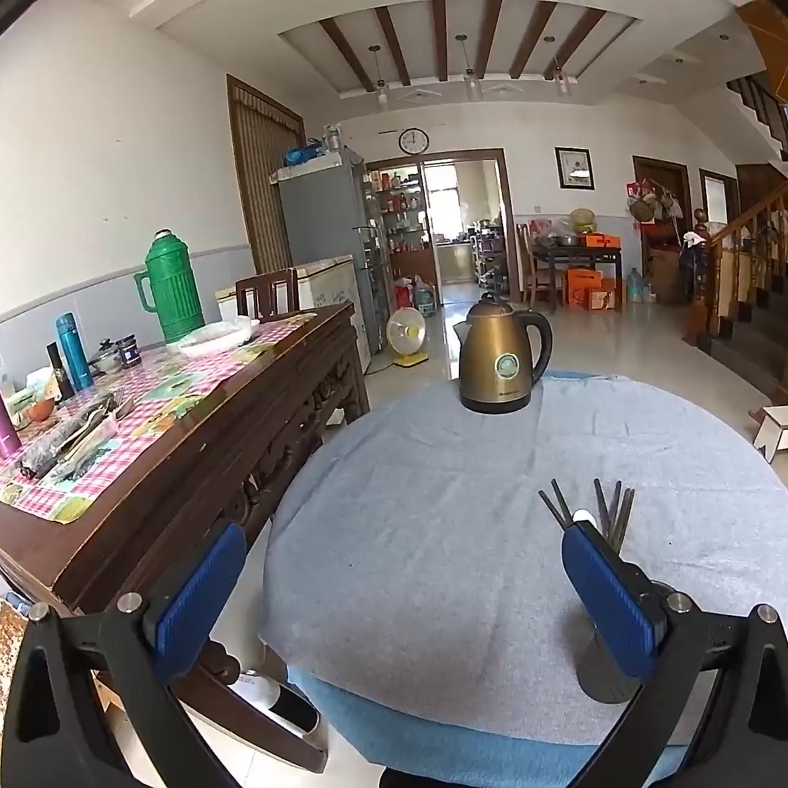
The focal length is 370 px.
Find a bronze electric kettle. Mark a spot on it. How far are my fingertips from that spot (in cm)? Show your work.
Where the fingertips would meet: pixel (399, 512), depth ≈ 13.1 cm
Bronze electric kettle: pixel (497, 373), depth ≈ 63.3 cm
Ahead = object depth − fingertip depth = 63.3 − 13.1 = 50.2 cm
Right of the fingertips ≈ 17.1 cm
Down from the fingertips ≈ -10.8 cm
Total distance = √(ahead² + right² + down²) = √(50.2² + 17.1² + (-10.8)²) = 54.1 cm
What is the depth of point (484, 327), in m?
0.621
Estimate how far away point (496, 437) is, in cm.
59.9
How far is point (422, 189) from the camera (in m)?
3.956
